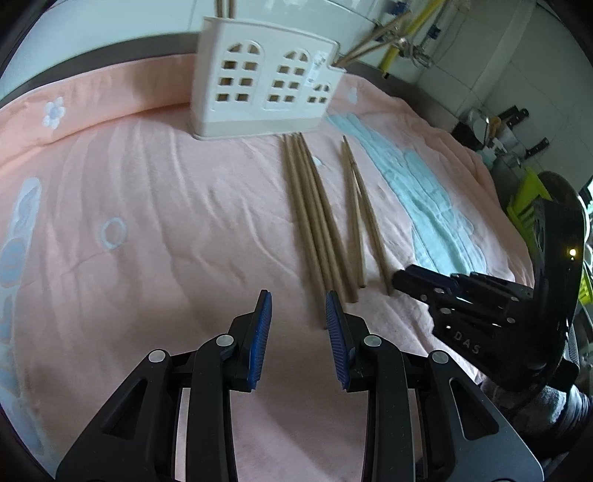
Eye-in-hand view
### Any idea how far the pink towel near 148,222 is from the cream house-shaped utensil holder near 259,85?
~7.1 inches

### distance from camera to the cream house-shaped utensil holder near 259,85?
8.1 inches or so.

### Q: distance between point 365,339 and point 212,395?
Close to 2.2 inches.

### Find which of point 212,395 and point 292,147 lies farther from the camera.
Point 292,147, by depth.

